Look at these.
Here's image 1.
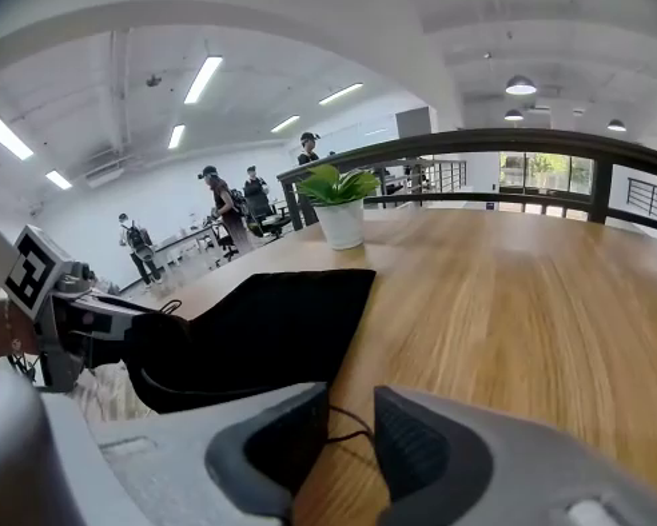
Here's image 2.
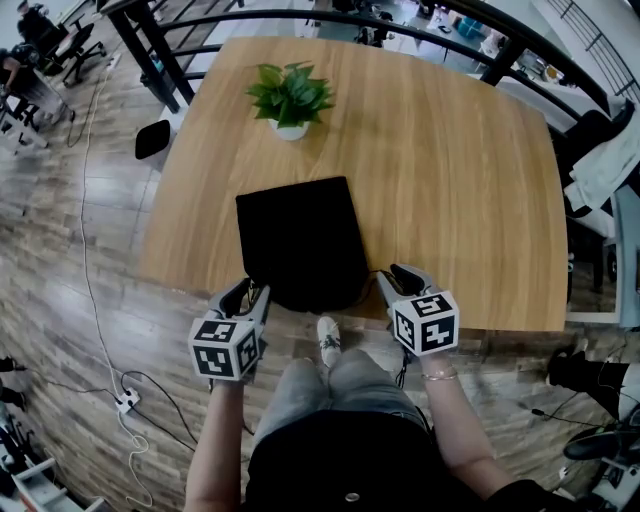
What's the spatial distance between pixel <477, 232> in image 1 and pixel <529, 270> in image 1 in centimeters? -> 17.7 centimeters
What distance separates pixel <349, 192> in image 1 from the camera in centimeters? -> 38.0 centimeters
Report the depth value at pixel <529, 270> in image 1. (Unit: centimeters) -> 20.9 centimeters
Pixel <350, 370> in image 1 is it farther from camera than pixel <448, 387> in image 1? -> yes
